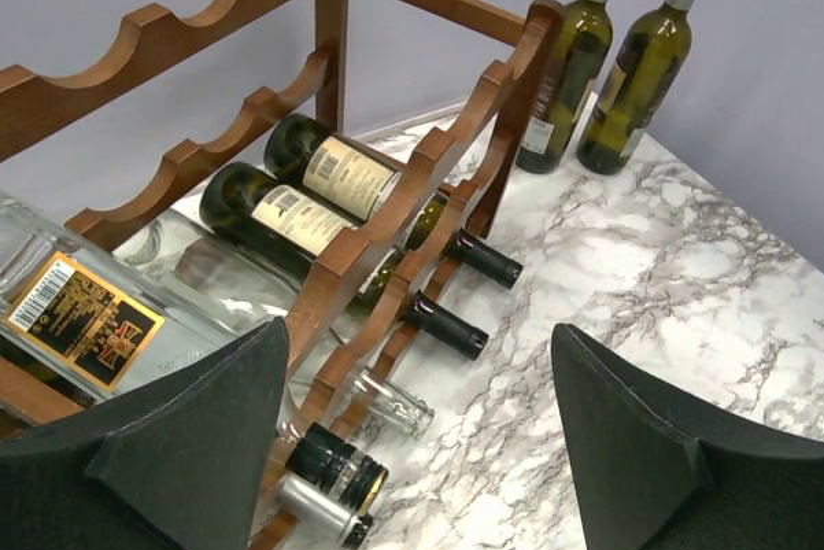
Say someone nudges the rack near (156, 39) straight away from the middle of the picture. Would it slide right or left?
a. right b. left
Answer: b. left
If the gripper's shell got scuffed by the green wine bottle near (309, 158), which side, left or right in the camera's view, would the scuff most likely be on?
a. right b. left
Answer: b. left
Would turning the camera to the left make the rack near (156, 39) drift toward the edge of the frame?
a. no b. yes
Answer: a. no
